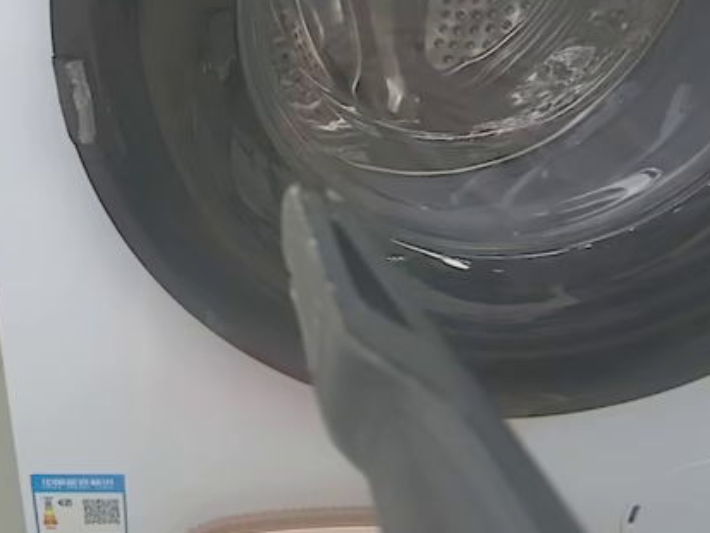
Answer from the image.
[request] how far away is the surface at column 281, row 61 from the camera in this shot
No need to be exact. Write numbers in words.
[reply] forty-eight centimetres
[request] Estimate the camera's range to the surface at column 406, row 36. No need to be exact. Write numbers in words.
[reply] fifty-one centimetres
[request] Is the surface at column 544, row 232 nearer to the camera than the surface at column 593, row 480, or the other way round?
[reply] the surface at column 544, row 232
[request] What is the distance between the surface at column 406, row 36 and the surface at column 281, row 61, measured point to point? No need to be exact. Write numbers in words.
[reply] eight centimetres
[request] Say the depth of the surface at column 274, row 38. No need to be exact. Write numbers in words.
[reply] forty-seven centimetres
